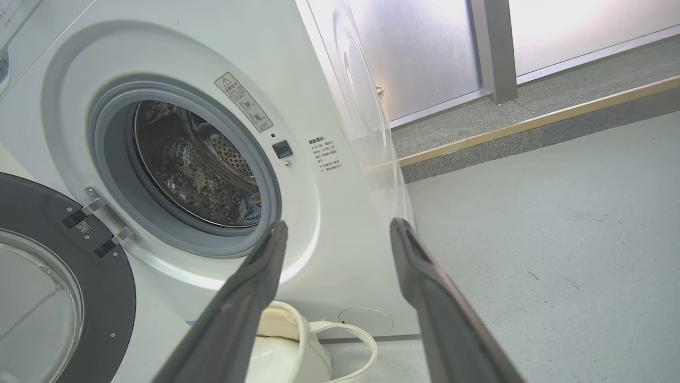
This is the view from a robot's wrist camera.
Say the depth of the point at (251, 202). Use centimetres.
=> 69.8 cm
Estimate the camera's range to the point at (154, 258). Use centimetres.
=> 55.3 cm
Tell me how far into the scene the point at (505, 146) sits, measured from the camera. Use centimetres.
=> 93.2 cm
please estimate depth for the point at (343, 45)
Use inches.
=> 16.1 in
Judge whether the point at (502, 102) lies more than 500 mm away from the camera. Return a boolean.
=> true
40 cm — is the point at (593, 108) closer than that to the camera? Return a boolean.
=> false
